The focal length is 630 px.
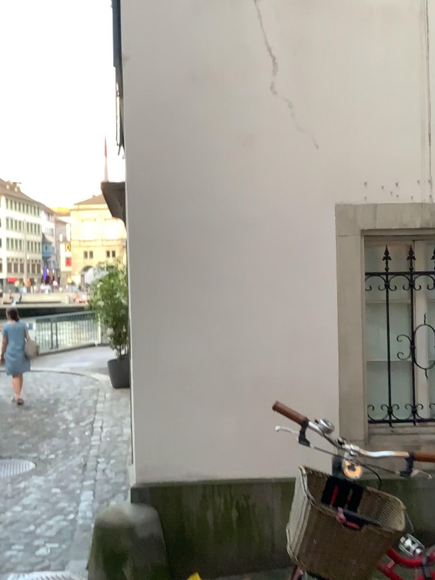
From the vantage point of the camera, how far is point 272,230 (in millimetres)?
3616

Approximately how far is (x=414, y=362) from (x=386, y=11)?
2110 mm

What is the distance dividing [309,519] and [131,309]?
1.85m

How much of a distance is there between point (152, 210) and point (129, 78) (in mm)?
769

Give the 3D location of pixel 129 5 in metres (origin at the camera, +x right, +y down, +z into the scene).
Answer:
(-0.51, -1.64, 3.59)

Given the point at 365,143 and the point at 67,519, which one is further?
the point at 67,519

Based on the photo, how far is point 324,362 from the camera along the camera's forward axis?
366 centimetres

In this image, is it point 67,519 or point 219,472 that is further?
point 67,519

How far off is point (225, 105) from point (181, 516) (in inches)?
93.8

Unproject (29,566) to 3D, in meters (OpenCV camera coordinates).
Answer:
(-1.18, 1.73, 3.94)

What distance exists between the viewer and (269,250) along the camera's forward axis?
362cm

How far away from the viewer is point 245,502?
363 cm

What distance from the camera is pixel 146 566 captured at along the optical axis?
3375mm

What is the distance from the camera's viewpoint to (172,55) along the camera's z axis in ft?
11.8

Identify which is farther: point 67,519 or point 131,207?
point 67,519

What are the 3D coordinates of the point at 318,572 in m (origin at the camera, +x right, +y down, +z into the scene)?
(0.33, 0.93, 2.06)

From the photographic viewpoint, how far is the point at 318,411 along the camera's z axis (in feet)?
12.0

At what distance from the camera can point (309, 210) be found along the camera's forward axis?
11.9 feet

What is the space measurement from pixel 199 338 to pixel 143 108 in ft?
4.48

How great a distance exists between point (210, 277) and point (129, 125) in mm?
1008

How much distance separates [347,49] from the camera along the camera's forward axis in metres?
3.62
